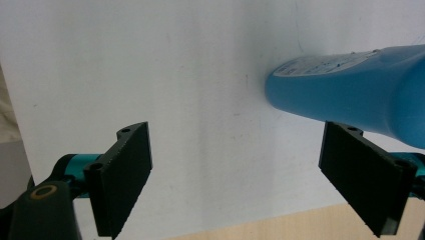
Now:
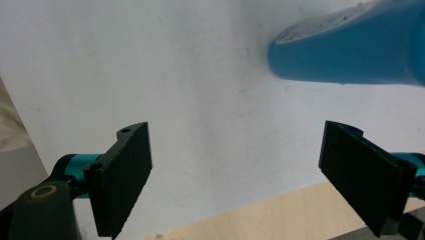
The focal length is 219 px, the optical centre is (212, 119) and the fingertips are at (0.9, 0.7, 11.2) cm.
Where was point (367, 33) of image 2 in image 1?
[356, 84]
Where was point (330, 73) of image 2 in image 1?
[320, 112]
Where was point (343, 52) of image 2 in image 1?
[333, 96]
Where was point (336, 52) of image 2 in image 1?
[327, 95]
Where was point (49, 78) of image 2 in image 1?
[50, 77]
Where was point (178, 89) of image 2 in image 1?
[176, 104]
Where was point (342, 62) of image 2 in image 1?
[332, 105]
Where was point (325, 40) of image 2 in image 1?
[318, 82]
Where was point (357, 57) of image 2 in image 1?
[345, 103]
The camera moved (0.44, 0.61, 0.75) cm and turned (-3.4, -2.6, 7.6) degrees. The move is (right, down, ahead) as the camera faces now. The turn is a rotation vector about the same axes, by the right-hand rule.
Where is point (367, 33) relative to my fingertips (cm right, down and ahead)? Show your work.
Match in image 1: (356, 84)
Lens distortion: small
With the camera's turn undone = (356, 84) rotated by (3.4, 2.6, -7.6) degrees = (366, 49)
Disparity in y = 49 - 33 = 16 px
Pixels from centre = 49 - 119 = -70 px
Depth = (focal length * move down - pixels from centre * move ahead) / disparity = (219 * 0.61 - (-70) * 0.75) / 16 = (133.59 - (-52.5)) / 16 = 186.09 / 16 = 11.6 cm
Right of the camera ~ 8.3 cm
Down from the camera ~ -4.7 cm
Offset = (right, down, depth) - fingertips = (8.3, -4.7, 11.6) - (0.9, 0.7, 11.2) = (7.4, -5.4, 0.4) cm
Would closing now pinch that exact spot? no
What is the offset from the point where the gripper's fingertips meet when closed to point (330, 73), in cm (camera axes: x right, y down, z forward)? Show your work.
Match in image 1: (320, 112)
Lens distortion: small, but the parallax is too slight for a reliable depth
Depth by eye ~ 14.9 cm
Right of the camera = (x - centre x) * depth / focal length = (330 - 212) * 14.9 / 219 = 8.0 cm
Down from the camera = (y - centre y) * depth / focal length = (73 - 119) * 14.9 / 219 = -3.1 cm
Offset = (right, down, depth) - fingertips = (8.0, -3.1, 14.9) - (0.9, 0.7, 11.2) = (7.1, -3.8, 3.7) cm
Would closing now pinch that exact spot? no
